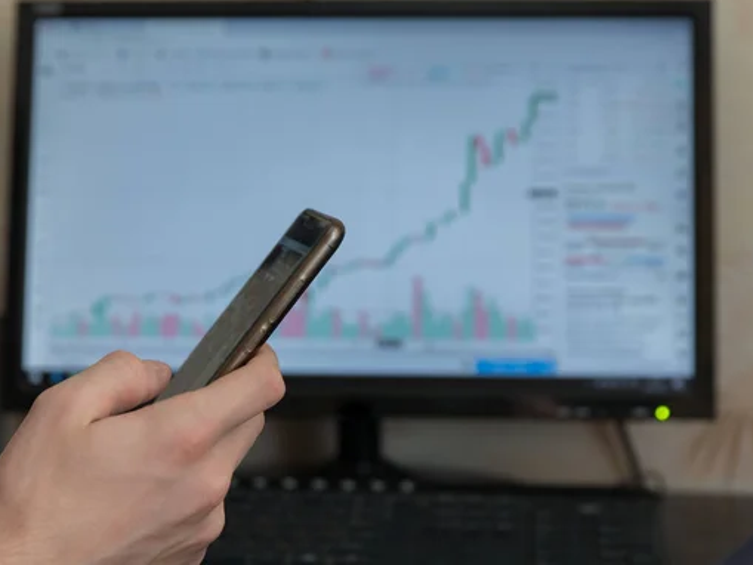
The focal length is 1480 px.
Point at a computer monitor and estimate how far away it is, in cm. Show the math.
Pixel: (420, 176)
Opposite edges: (18, 170), (710, 224)
Apparent size = sqrt((710 - 18)^2 + (224 - 170)^2) = 694 px
True size: about 47.2 cm
Distance from the camera = focal length * true size / apparent size = 1480 * 47.2 / 694 = 100.7 cm
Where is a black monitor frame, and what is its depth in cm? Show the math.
Pixel: (413, 388)
Opposite edges: (17, 127), (715, 293)
Apparent size = sqrt((715 - 17)^2 + (293 - 127)^2) = 717 px
True size: about 48.4 cm
Distance from the camera = focal length * true size / apparent size = 1480 * 48.4 / 717 = 99.9 cm
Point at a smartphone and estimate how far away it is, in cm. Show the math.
Pixel: (261, 302)
Opposite edges: (161, 400), (335, 218)
Apparent size = sqrt((335 - 161)^2 + (400 - 218)^2) = 252 px
True size: about 12.8 cm
Distance from the camera = focal length * true size / apparent size = 1480 * 12.8 / 252 = 75.2 cm
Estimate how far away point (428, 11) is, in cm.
100.7
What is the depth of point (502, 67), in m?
1.007
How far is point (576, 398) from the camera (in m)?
0.995
